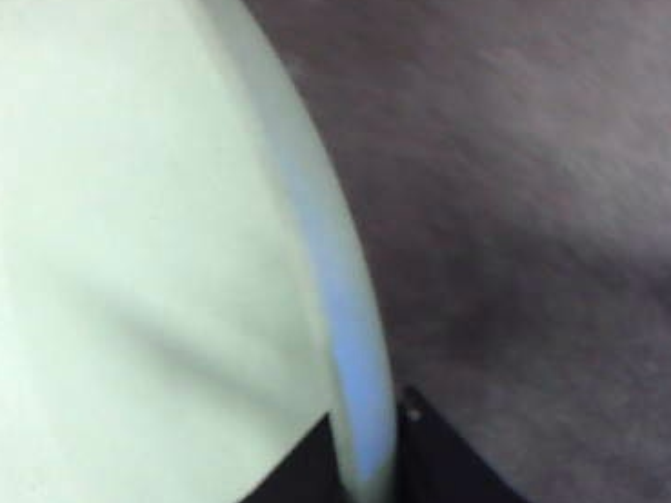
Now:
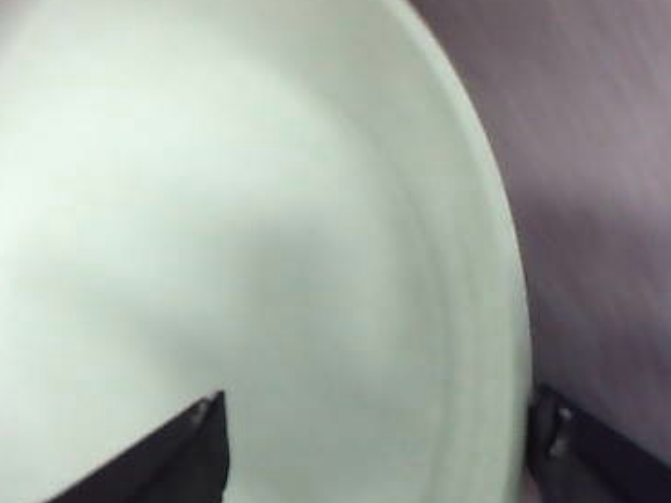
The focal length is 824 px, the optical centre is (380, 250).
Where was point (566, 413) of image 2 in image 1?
on the gripper
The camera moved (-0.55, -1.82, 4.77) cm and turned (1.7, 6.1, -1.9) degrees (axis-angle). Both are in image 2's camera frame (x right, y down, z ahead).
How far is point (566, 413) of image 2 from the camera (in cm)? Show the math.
In image 1: it moves with the camera, so can't triangulate
Depth ~ 11.8 cm
